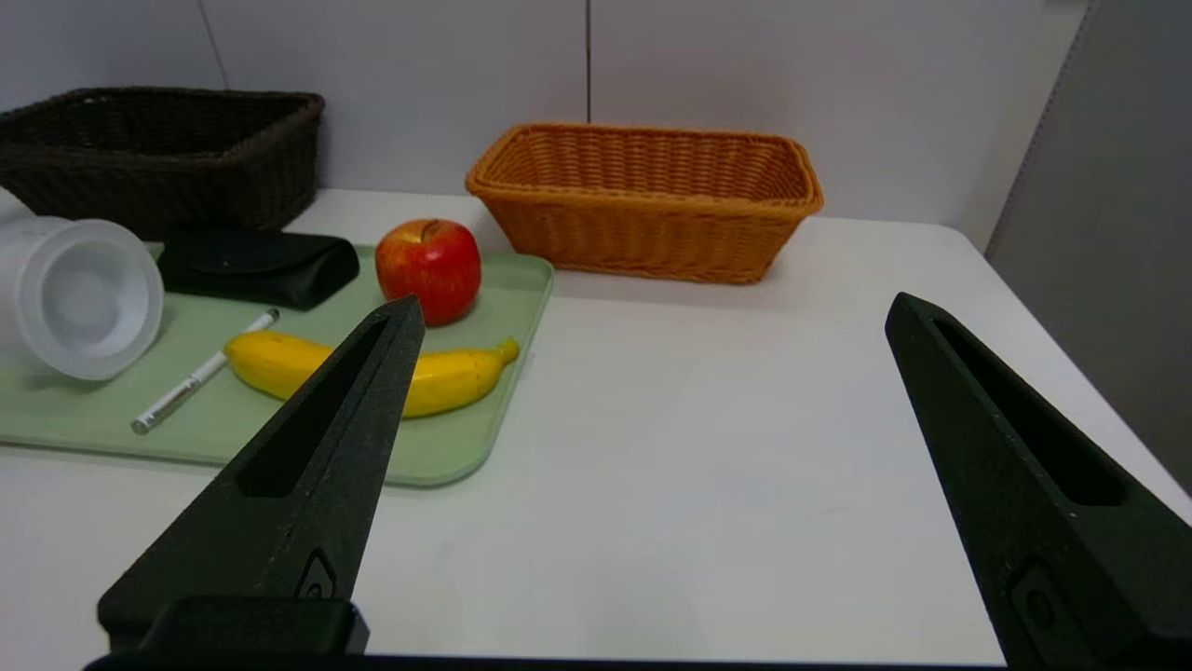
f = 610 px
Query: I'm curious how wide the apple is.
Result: It's about 7.5 cm across.
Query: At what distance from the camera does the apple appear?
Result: The camera is 43.3 cm from the apple.
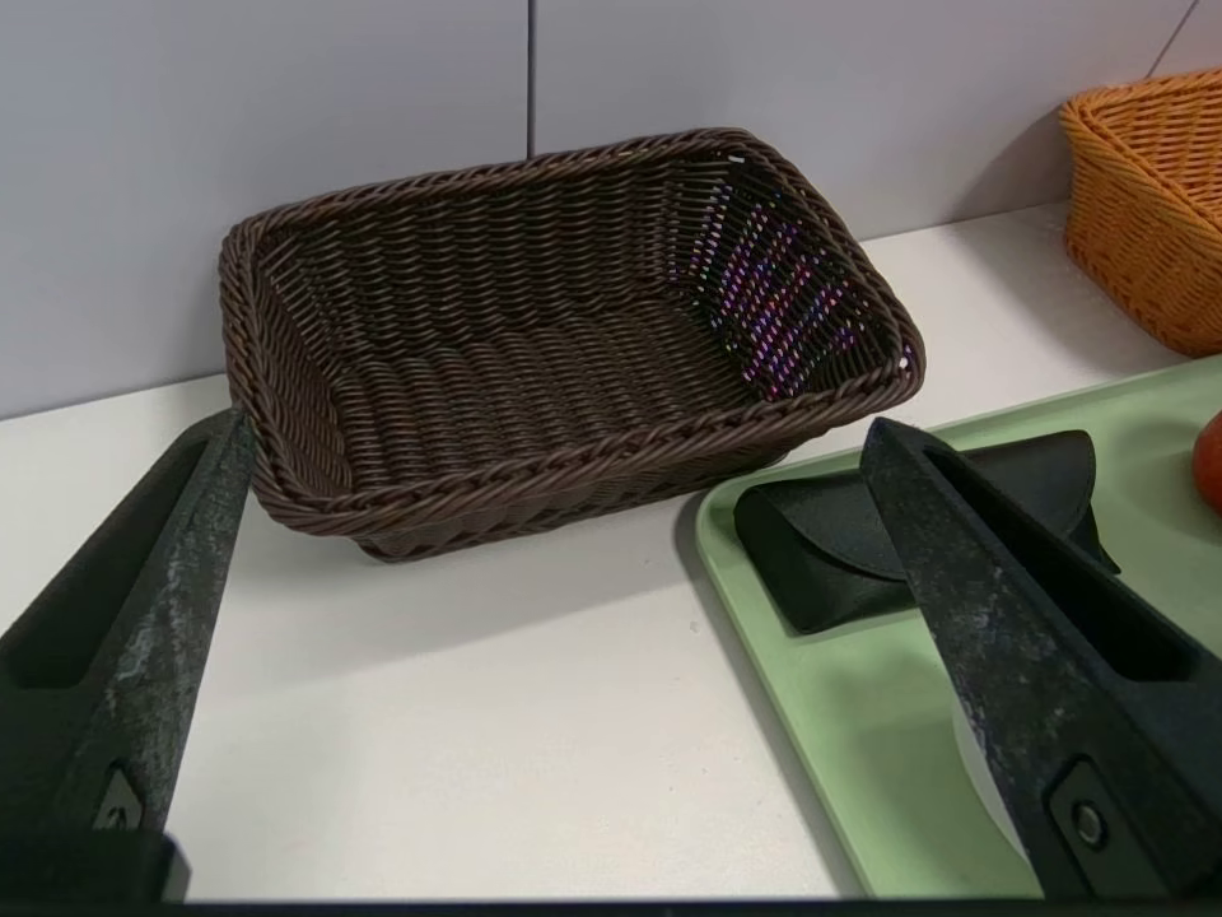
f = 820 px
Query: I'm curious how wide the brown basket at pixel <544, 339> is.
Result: It's about 18.8 cm across.
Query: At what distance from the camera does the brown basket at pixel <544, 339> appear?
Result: The camera is 49.0 cm from the brown basket at pixel <544, 339>.
